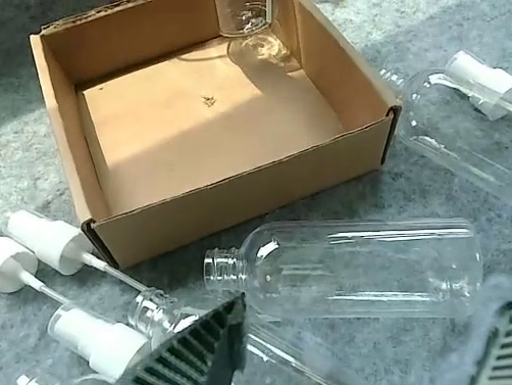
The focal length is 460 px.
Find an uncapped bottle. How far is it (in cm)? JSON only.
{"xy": [360, 268], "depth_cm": 22.0}
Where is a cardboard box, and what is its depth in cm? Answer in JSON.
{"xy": [239, 197], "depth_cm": 21.5}
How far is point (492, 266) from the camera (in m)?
0.216
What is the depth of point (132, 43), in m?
0.297
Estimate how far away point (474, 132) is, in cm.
25.7
